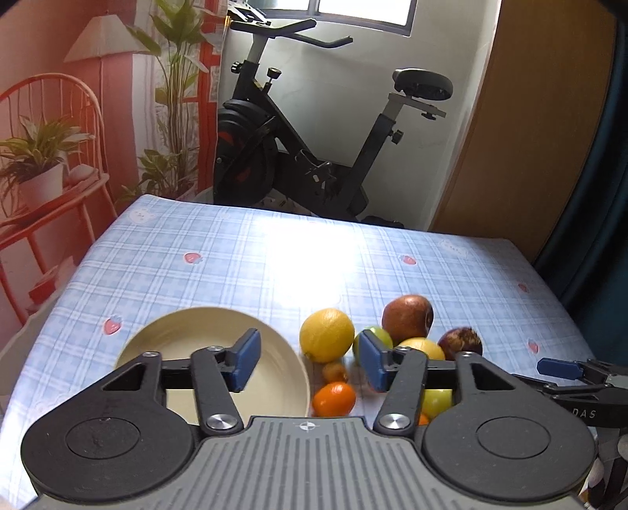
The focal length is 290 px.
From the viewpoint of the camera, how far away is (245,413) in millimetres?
267

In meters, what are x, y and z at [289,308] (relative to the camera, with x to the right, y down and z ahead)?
(-0.024, 0.056, 0.388)

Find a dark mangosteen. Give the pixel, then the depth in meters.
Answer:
[461,341], 0.305 meters

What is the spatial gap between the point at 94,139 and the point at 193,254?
535mm

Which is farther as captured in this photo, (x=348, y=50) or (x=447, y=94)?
(x=348, y=50)

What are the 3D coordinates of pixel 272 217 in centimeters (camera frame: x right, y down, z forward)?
(-6.6, -9.2, 55.1)

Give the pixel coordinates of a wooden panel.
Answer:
[530,137]

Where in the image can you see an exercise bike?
[302, 176]

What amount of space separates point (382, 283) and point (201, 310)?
0.275 m

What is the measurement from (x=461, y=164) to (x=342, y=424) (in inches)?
27.55

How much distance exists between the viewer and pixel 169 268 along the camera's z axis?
404 millimetres

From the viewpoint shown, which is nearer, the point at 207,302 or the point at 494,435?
the point at 494,435

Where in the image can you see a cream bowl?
(188, 326)

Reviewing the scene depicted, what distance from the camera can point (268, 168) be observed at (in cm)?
116.6

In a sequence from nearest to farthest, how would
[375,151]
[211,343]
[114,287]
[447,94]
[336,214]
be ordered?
[211,343] → [114,287] → [447,94] → [375,151] → [336,214]

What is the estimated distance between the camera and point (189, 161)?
98.6cm

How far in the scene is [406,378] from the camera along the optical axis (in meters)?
0.081

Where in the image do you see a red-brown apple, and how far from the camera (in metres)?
(408, 320), 0.332 metres

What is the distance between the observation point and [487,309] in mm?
444

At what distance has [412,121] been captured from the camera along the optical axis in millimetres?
1080

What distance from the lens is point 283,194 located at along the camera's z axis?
4.097 feet

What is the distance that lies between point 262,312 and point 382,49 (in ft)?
3.858
